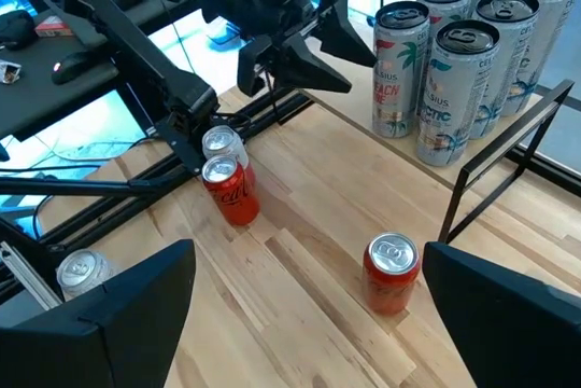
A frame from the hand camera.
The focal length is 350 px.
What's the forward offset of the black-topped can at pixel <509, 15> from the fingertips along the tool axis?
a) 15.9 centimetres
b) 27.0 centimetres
b
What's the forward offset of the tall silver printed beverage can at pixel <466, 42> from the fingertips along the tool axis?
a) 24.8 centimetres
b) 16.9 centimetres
a
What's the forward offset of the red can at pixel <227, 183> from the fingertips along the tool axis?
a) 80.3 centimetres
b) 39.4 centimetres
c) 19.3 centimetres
b
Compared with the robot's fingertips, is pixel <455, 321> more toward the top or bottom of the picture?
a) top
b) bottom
b
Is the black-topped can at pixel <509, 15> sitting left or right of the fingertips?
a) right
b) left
a
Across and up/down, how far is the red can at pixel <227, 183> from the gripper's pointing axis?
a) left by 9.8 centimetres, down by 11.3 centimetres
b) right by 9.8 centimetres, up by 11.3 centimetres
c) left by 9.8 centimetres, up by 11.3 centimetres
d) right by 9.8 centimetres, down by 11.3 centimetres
a
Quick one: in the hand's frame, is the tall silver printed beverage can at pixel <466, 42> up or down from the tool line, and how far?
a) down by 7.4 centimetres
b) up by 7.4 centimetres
b
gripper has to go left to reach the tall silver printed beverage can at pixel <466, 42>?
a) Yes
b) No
b
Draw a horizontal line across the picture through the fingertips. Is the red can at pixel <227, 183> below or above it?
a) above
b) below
a
